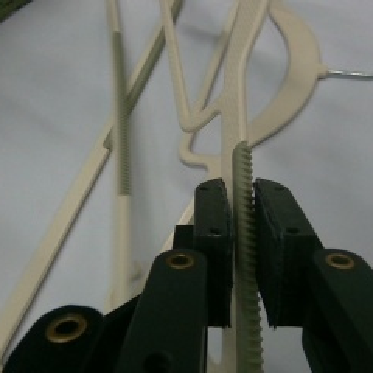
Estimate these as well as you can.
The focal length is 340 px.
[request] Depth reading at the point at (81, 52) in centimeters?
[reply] 27.4 centimetres
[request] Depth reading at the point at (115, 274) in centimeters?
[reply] 17.0 centimetres
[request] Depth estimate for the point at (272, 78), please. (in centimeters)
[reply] 21.0 centimetres
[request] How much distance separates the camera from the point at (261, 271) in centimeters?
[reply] 8.3 centimetres
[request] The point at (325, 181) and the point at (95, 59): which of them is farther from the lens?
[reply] the point at (95, 59)
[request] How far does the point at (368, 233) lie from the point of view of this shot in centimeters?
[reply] 14.8 centimetres
